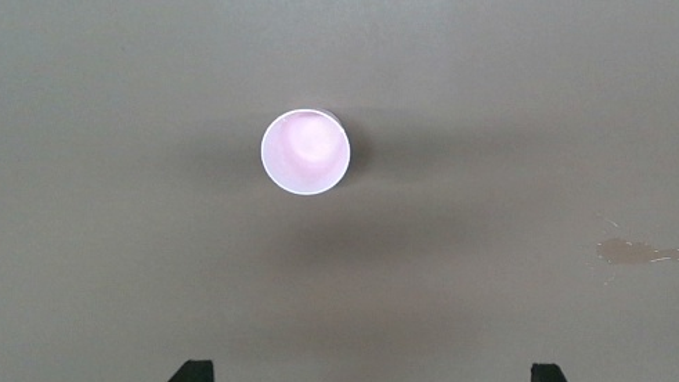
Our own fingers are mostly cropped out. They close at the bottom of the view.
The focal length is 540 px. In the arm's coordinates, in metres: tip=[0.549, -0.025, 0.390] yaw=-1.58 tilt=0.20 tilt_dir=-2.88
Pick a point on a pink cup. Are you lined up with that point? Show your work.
Pink cup: at (304, 146)
Where the gripper would land: (377, 126)
Error right in the picture ≈ -0.073 m
Error up in the picture ≈ -0.016 m
Picture right, in the arm's axes = (cos(yaw), sin(yaw)) = (cos(-1.58), sin(-1.58)) = (-0.009, -1.000)
Picture up, in the arm's axes = (-sin(yaw), cos(yaw)) = (1.000, -0.009)
Move = error right × picture right + error up × picture up = -0.073 × (-0.009, -1.000) + (-0.016) × (1.000, -0.009) = (-0.015, 0.073) m
New position = tip + move = (0.549, -0.025) + (-0.015, 0.073) = (0.534, 0.048) m
Length of the move = √((-0.015)² + 0.073²) = 0.075 m
Lined up (within 0.02 m)? 0.075 ≥ 0.02, so no
